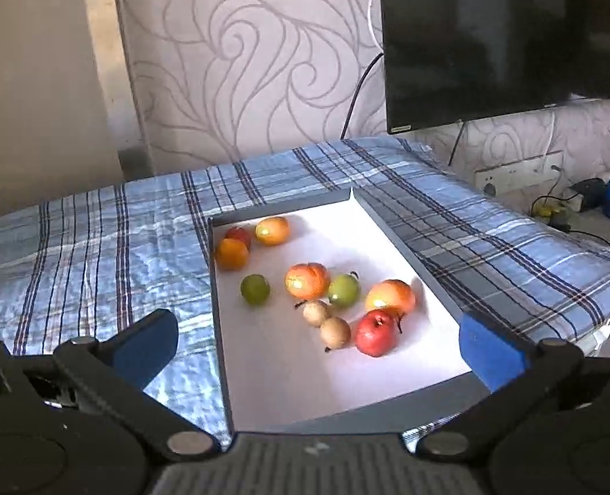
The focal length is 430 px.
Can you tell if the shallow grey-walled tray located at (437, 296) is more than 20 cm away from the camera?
yes
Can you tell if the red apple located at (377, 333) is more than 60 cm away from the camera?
no
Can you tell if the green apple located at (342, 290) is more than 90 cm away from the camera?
no
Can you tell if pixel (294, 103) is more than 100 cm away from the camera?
no
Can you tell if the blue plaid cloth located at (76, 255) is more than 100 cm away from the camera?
no
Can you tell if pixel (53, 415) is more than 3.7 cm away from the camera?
yes
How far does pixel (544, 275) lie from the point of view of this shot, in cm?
Its depth is about 37.6 cm.
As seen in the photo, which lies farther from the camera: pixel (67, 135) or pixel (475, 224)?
I'd go with pixel (67, 135).
